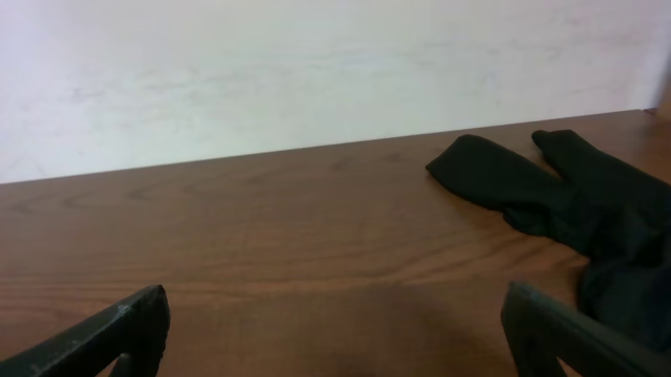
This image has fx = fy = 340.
To line the gripper up with the black garment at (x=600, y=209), it needs to move 10.0 inches right.
The along-axis distance from the fingertips to the black garment works out to 8.4 inches.
